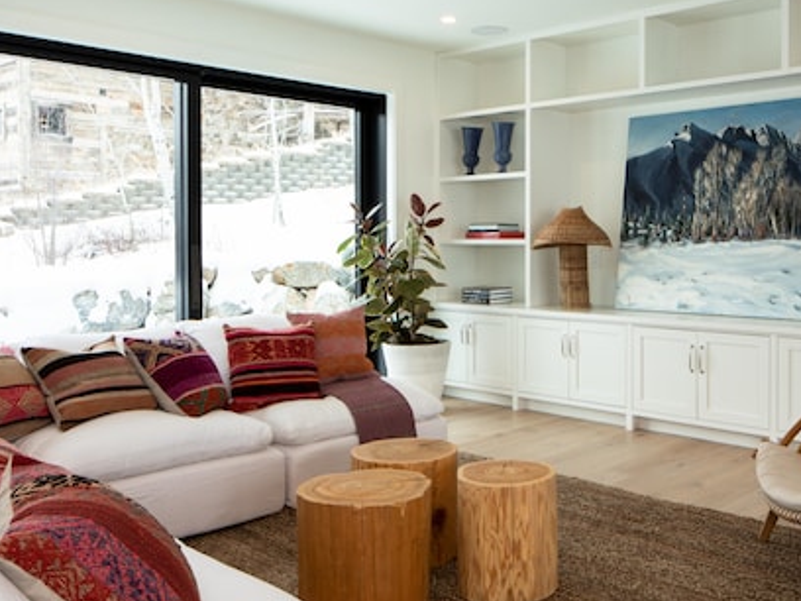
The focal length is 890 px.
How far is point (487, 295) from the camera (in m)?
6.391
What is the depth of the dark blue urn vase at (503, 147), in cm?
633.2
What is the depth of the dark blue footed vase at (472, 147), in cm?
647.7
